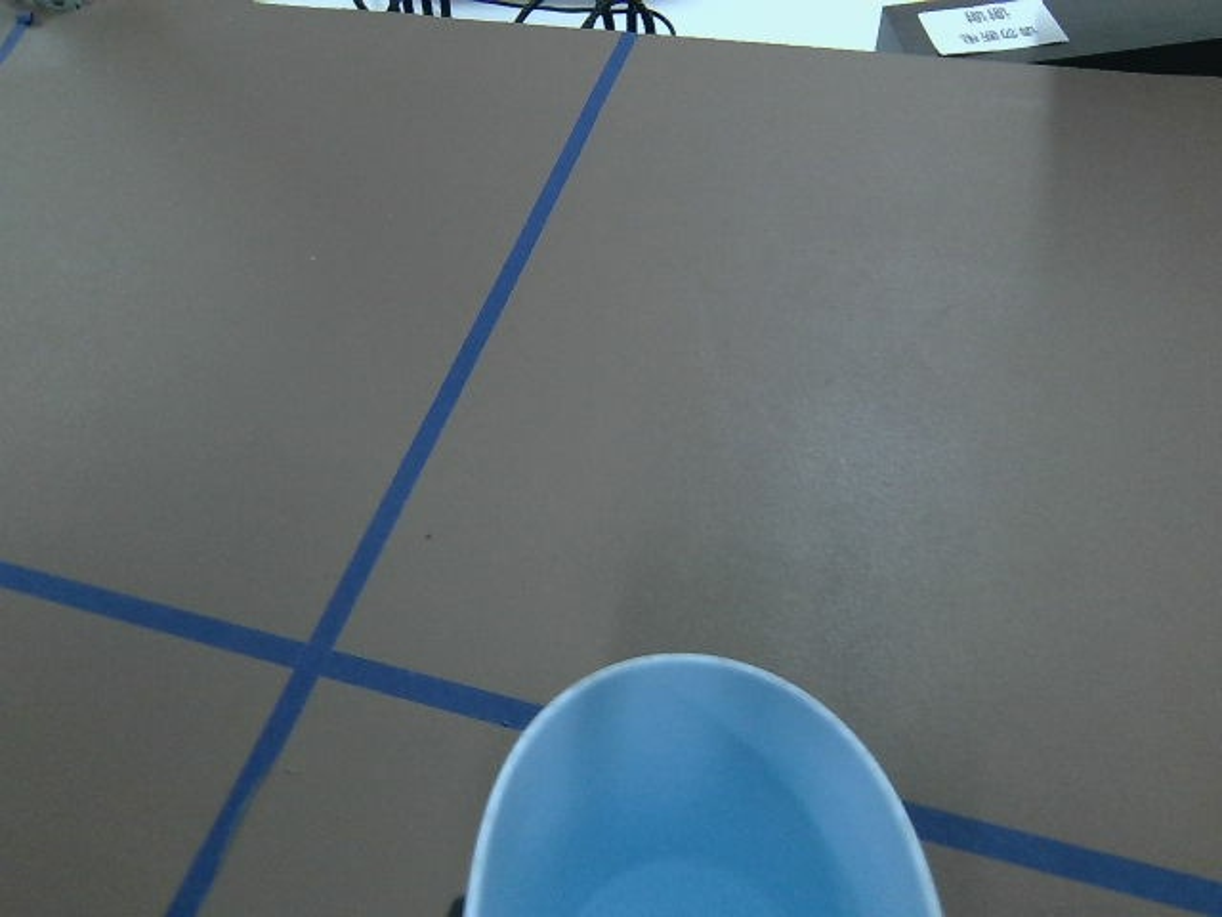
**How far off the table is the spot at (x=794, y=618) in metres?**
0.000

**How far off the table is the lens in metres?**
0.292

